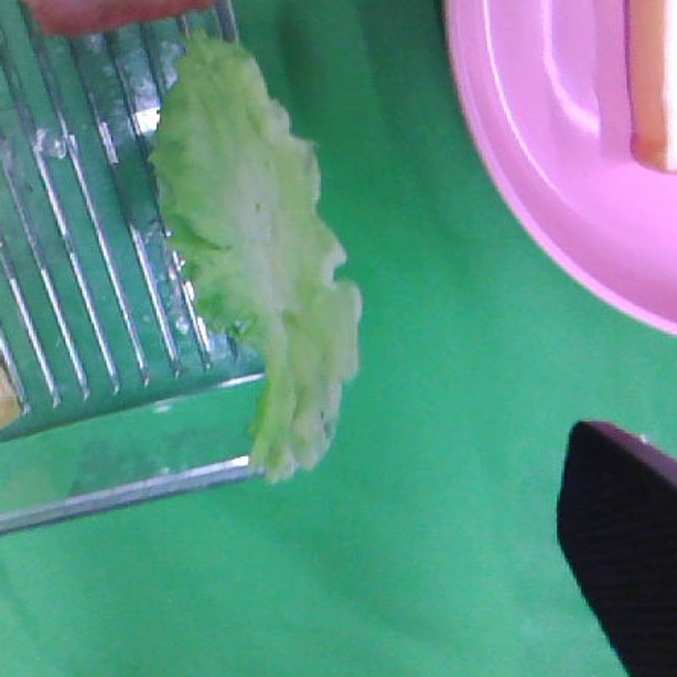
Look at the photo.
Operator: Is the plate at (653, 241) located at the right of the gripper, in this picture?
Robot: Yes.
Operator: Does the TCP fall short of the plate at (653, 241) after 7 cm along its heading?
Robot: Yes.
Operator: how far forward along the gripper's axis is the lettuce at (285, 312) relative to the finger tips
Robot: 5.2 cm.
